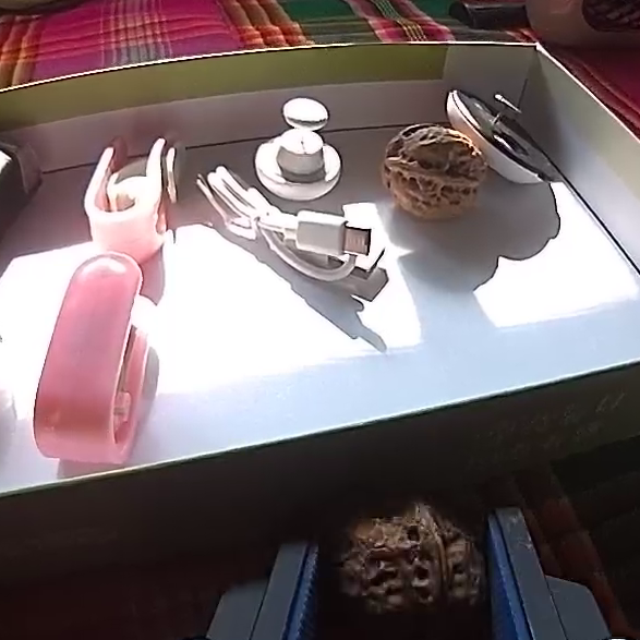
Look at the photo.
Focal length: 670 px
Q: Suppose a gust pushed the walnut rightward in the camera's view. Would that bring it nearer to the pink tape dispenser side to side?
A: No.
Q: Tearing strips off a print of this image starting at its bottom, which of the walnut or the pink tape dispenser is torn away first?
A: The walnut.
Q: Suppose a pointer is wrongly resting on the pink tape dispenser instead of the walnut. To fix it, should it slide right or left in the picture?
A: Right.
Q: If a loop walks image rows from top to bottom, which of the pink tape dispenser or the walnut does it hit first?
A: The pink tape dispenser.
